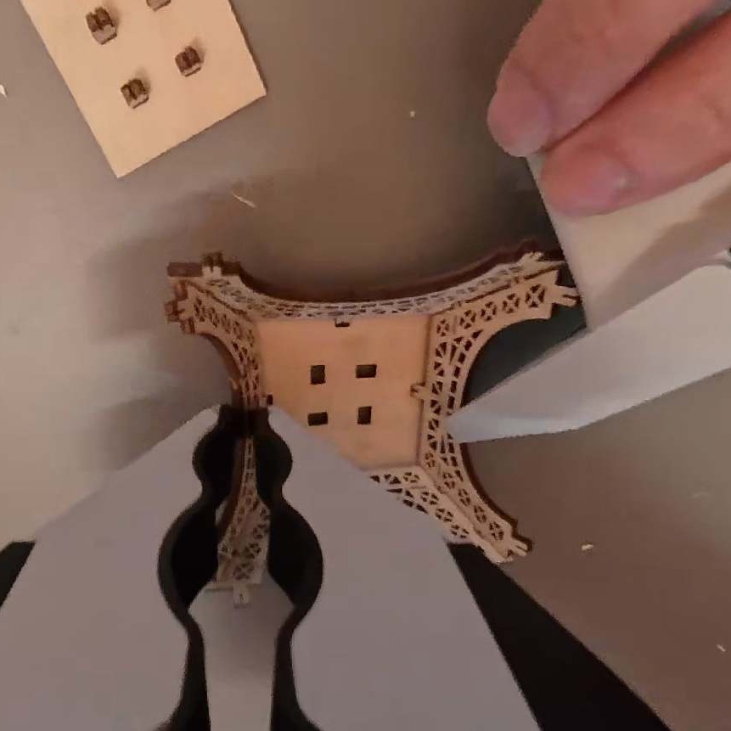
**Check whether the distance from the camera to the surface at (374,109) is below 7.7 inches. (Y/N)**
Y

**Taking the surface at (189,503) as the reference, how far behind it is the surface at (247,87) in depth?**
1.4 inches

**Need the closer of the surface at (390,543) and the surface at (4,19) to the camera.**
the surface at (390,543)

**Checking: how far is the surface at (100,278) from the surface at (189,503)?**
2.5 inches

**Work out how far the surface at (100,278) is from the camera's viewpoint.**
5.5 inches

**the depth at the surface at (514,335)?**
6.2 inches

